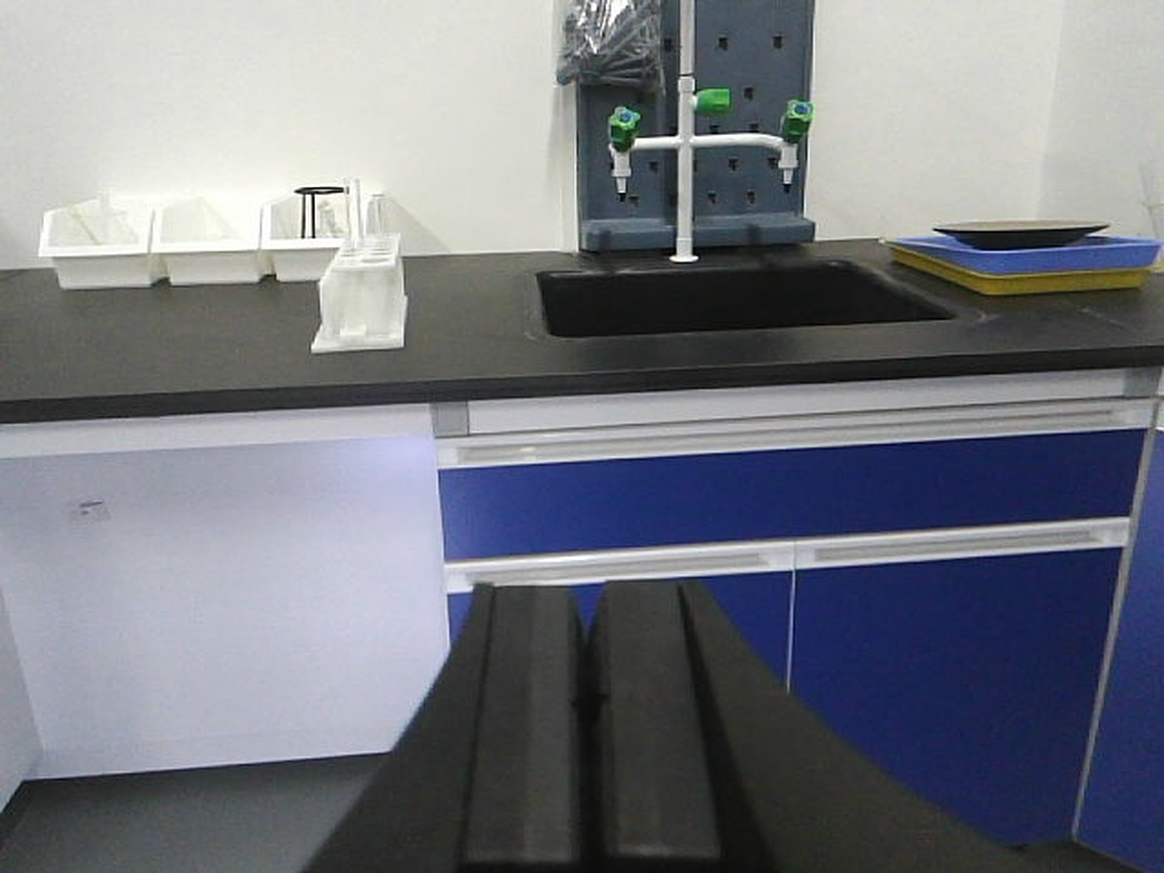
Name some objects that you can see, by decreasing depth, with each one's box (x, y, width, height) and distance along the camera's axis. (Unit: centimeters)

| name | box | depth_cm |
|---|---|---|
| dark blue pegboard | [578, 0, 237, 251] | 150.9 |
| white plastic bin | [153, 196, 118, 90] | 148.3 |
| clear plastic bag | [557, 0, 105, 89] | 142.7 |
| black sink | [537, 260, 416, 78] | 142.7 |
| white plastic bin | [38, 198, 128, 91] | 141.2 |
| white plastic bin | [260, 193, 87, 89] | 136.5 |
| white lab faucet | [609, 0, 204, 262] | 122.7 |
| yellow tray | [888, 244, 261, 51] | 120.2 |
| black shallow bowl | [935, 220, 173, 31] | 119.7 |
| blue tray | [889, 236, 271, 39] | 116.5 |
| blue cabinet | [791, 549, 329, 295] | 108.4 |

